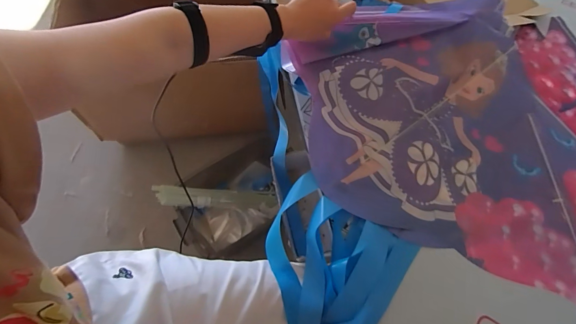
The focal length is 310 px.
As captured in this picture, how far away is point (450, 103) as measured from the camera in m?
0.629

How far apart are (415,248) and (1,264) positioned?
0.555m

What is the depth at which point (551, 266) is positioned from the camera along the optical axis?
54.2cm

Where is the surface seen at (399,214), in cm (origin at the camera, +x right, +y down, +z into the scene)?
(20.8, 9.8, 57.5)

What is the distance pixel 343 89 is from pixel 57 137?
1041 millimetres

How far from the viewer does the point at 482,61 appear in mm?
634

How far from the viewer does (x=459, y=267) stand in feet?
1.880

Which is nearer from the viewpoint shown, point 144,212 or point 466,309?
point 466,309

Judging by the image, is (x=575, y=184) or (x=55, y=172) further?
(x=55, y=172)

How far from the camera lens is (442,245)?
0.558m

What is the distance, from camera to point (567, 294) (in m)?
0.524

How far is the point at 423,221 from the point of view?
0.576 meters

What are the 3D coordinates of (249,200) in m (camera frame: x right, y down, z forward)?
(-0.120, 0.120, 0.970)

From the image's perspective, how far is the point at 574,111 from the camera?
26.26 inches

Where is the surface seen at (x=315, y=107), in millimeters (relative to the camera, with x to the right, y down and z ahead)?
(54, -106, 607)

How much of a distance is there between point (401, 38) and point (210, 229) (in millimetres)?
777

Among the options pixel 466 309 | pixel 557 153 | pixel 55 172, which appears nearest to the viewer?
pixel 466 309

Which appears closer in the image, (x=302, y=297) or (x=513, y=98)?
(x=302, y=297)

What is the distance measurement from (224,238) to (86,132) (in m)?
0.642

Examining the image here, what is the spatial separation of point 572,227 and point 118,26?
769mm

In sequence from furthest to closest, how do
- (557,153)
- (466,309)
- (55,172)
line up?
1. (55,172)
2. (557,153)
3. (466,309)

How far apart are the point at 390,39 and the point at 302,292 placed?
0.513 metres

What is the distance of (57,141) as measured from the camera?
1.090 meters
